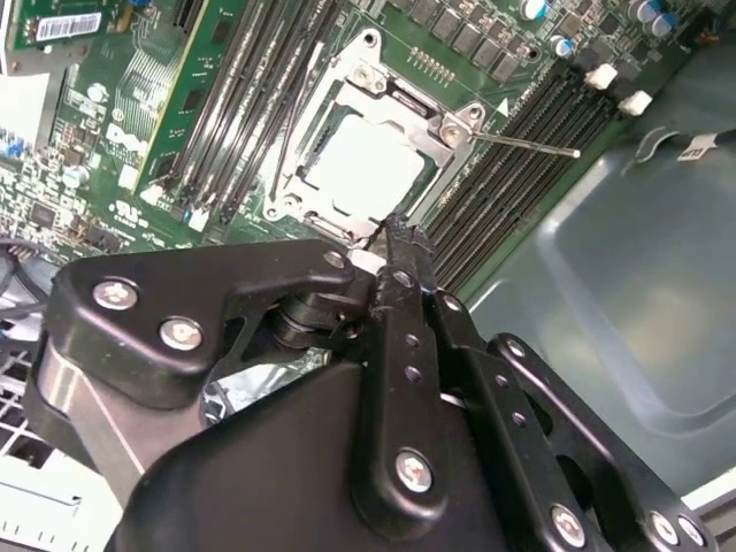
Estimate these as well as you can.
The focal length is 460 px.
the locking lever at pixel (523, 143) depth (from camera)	209 mm
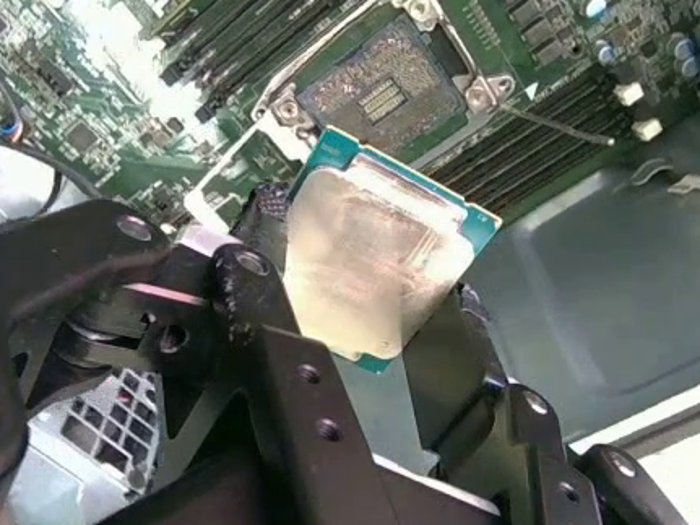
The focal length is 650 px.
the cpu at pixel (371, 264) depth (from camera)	146 mm
